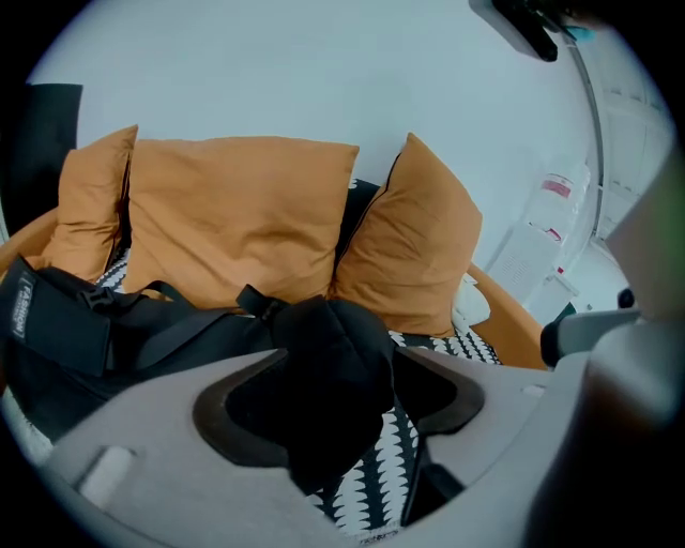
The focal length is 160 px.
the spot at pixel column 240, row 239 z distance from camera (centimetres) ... 24.6
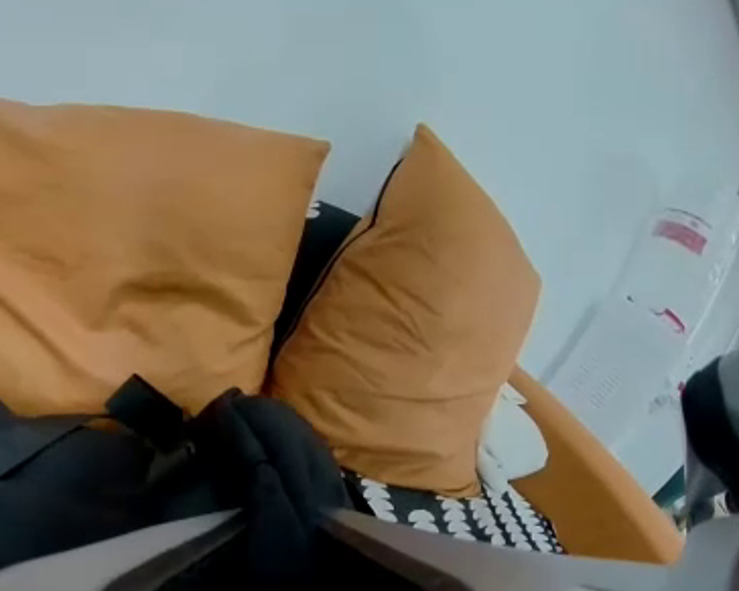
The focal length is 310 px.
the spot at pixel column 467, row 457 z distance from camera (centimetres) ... 45.1
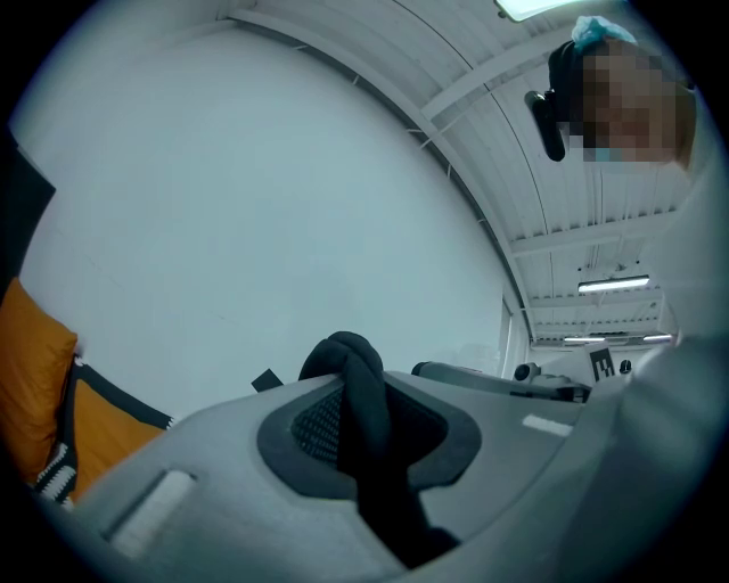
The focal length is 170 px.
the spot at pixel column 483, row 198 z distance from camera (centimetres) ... 136.6
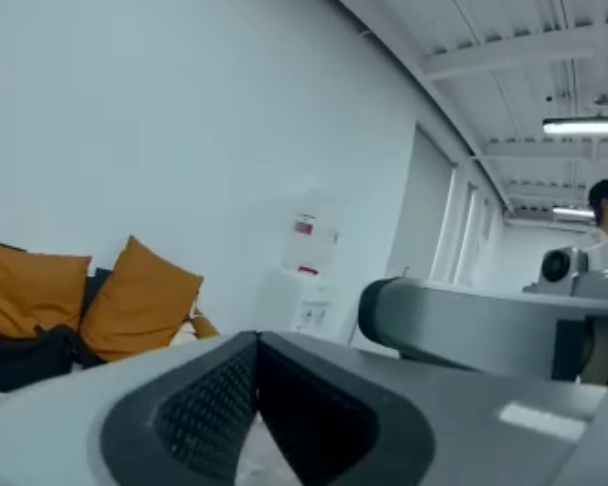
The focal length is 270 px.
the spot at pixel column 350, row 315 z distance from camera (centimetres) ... 228.2
